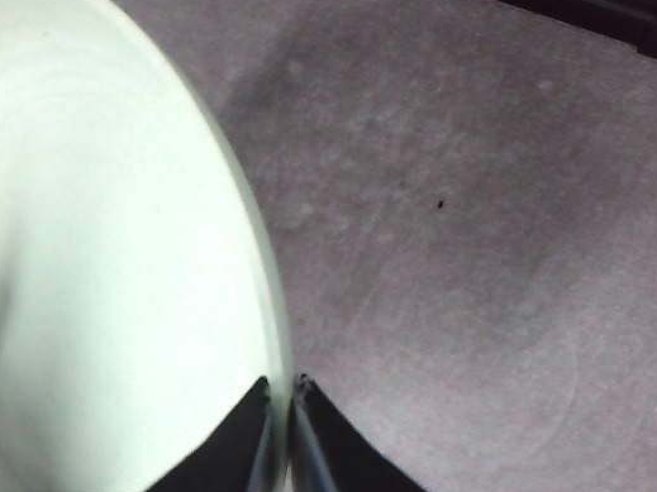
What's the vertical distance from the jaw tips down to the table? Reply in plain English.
The drop is 19.7 centimeters.
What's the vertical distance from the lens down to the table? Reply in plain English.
It's 32.2 centimeters up.
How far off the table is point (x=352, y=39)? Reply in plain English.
Its height is 0.0 centimeters.
